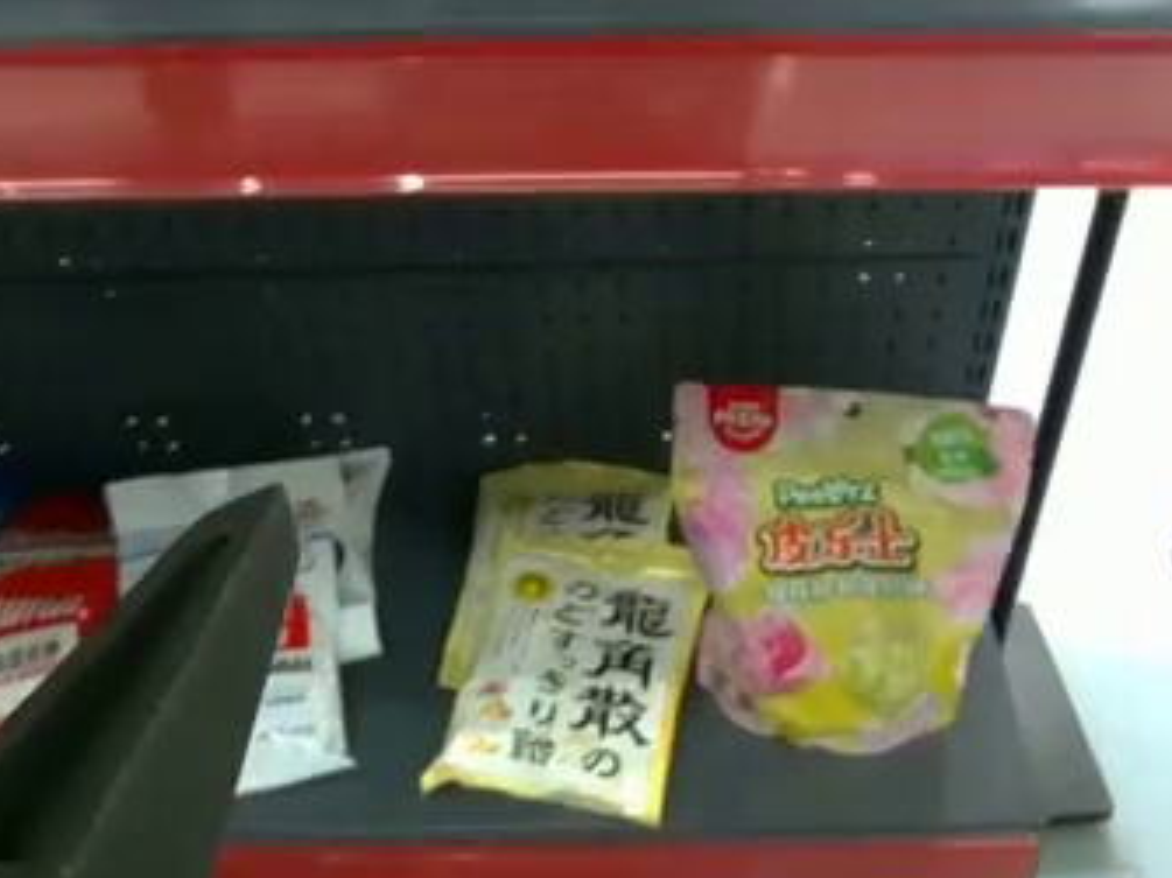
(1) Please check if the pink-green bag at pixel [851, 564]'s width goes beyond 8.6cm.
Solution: Yes.
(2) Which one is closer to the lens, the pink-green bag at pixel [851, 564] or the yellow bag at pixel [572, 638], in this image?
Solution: pink-green bag
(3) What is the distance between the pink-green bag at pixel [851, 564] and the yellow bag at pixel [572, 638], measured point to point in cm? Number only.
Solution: 17.9
